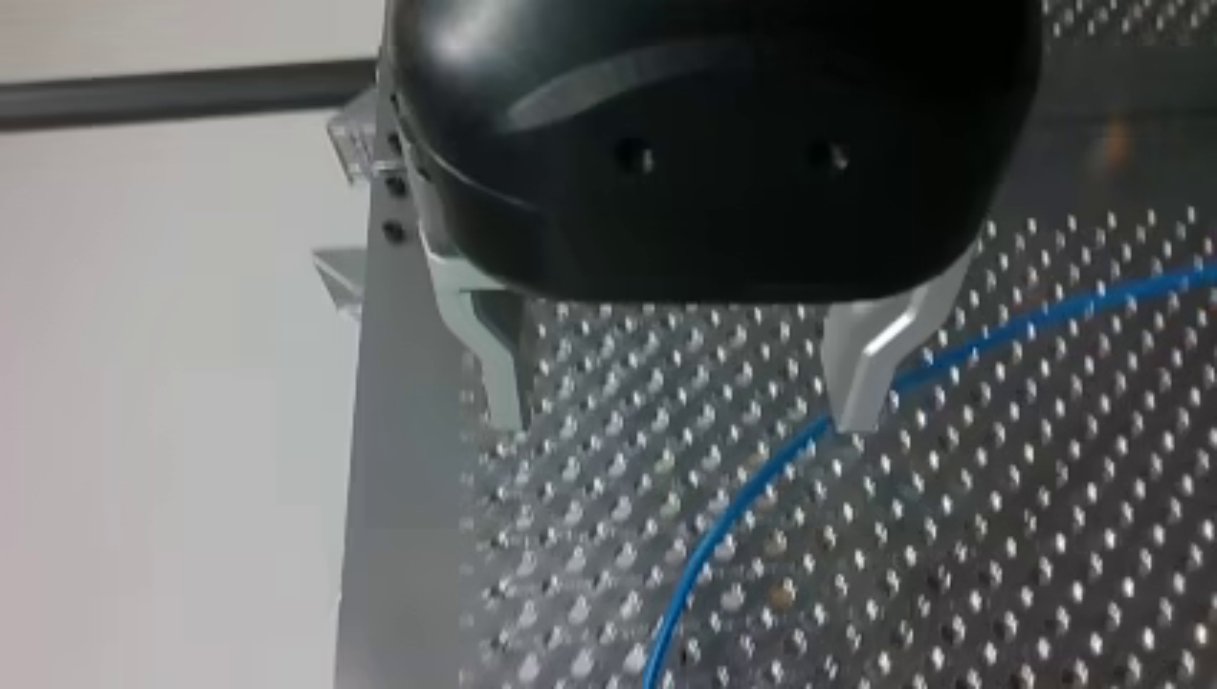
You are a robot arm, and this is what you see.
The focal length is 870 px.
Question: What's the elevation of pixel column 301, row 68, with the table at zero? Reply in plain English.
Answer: Its height is 0.0 in.

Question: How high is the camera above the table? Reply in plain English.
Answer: The camera is at 13.6 in.

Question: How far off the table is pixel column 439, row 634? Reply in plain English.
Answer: Its height is 0.7 in.

